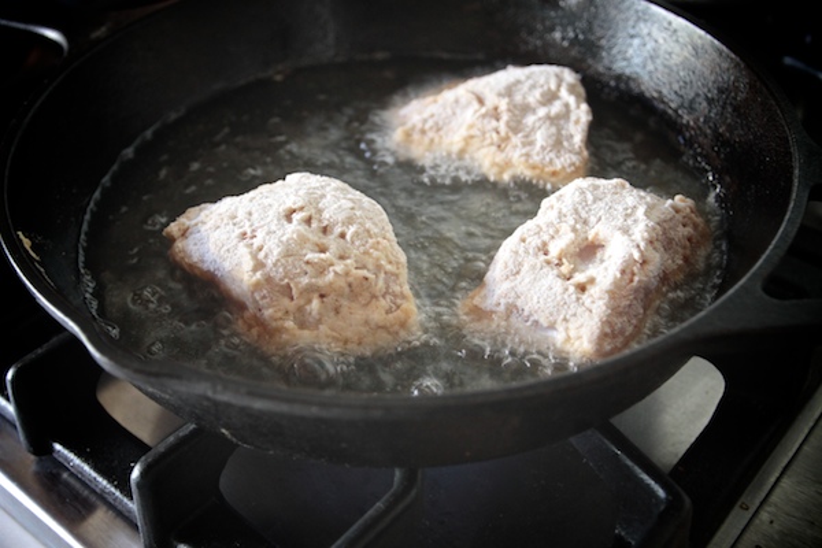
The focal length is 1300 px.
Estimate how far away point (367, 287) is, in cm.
48.1
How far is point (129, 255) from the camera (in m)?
0.522
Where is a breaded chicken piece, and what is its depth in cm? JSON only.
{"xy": [303, 266], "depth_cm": 48.2}
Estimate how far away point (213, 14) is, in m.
0.612
